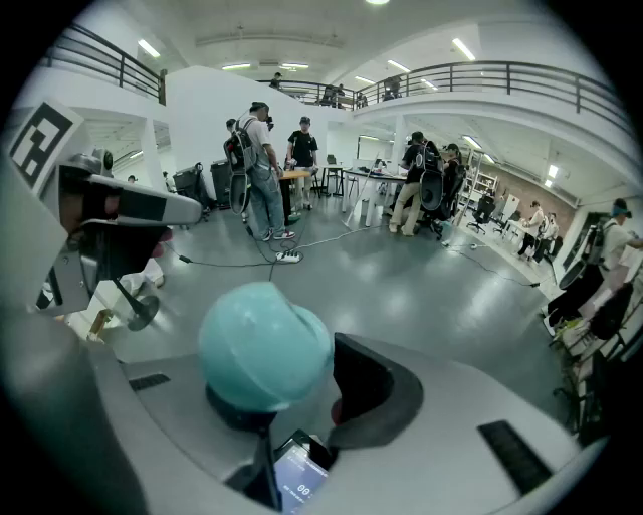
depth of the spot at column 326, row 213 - 2.7 m
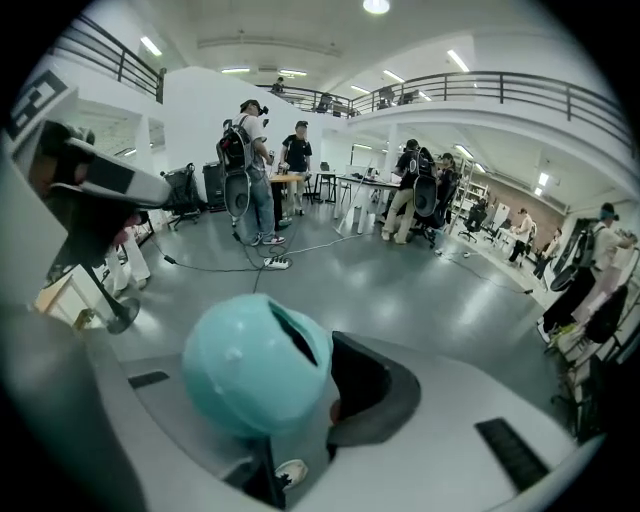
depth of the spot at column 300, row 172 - 2.5 m
